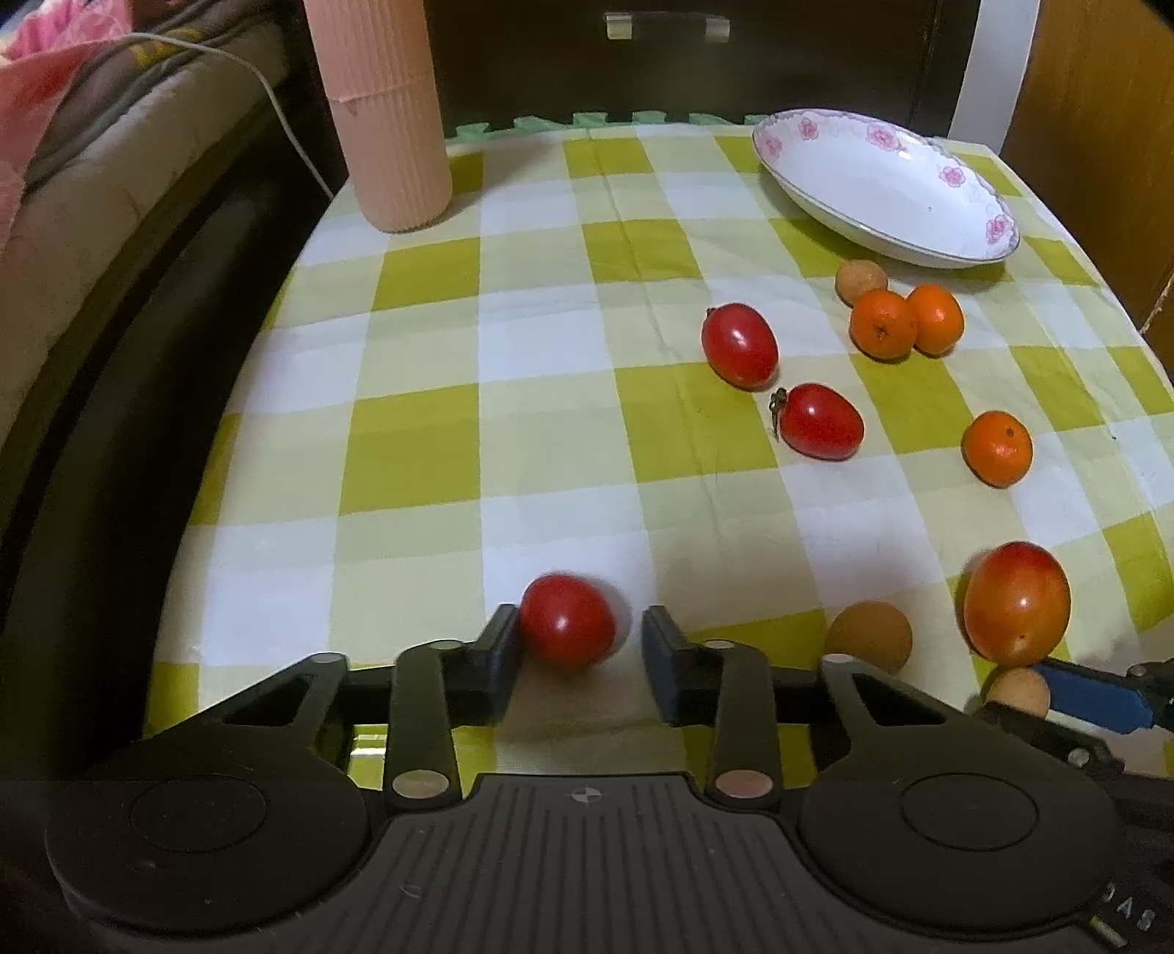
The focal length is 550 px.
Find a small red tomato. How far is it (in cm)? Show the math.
Location: (569, 621)
Endpoints: (553, 573), (582, 668)
Size in pixels = √((582 - 553)² + (668 - 573)²) = 99 px
Actual size ≈ 2.8 cm
Depth = focal length × actual size / size in pixels = 550 × 2.8 / 99 = 15.6 cm
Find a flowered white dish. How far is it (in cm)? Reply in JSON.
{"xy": [888, 191], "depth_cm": 29.4}
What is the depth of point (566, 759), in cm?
15.0
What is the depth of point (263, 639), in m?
0.168
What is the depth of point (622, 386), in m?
0.223
